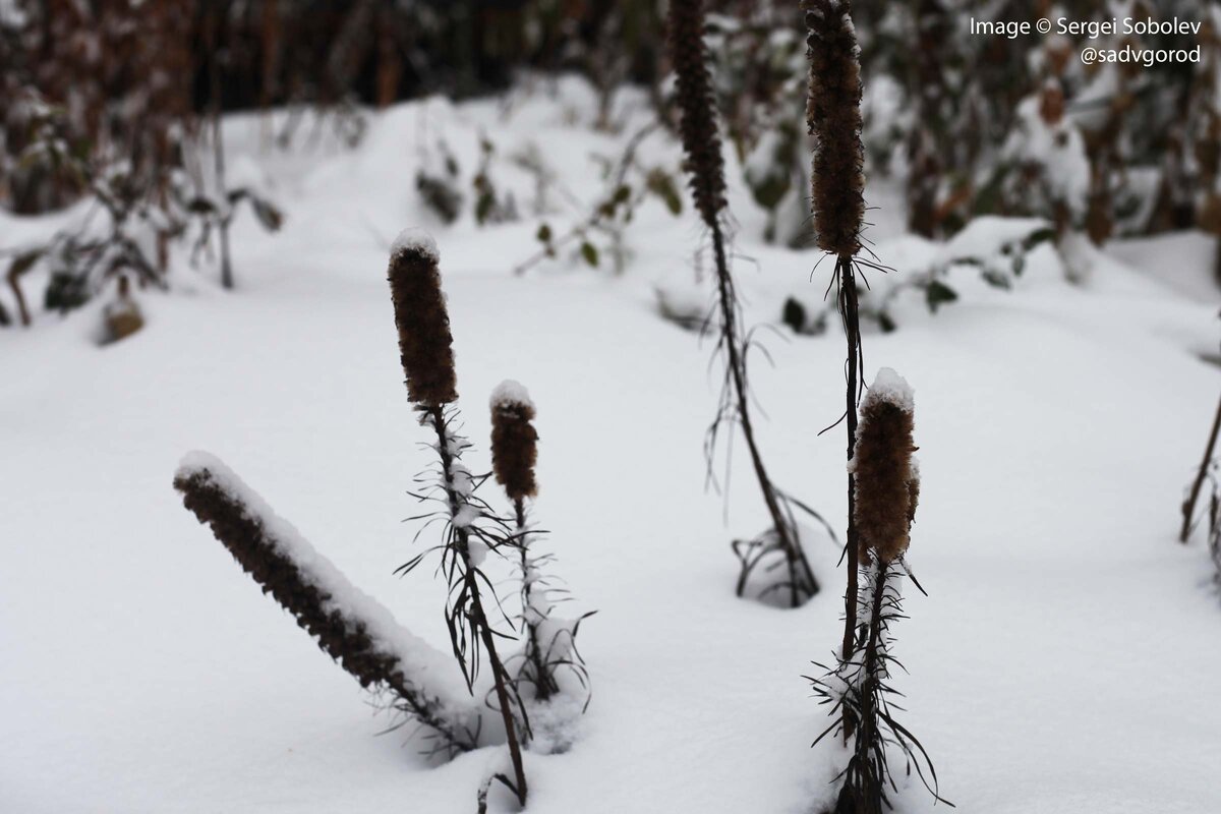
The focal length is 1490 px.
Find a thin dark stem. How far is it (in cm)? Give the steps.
Location: (850, 422)
Endpoints: (850, 257), (850, 738)
Apparent span = 738 - 257 = 481 px
True span ≈ 28.0 cm
Distance from the camera = focal length * true span / apparent span = 1490 * 28.0 / 481 = 86.7 cm
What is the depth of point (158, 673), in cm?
108.7
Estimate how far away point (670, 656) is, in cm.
109.2
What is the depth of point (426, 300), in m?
0.87
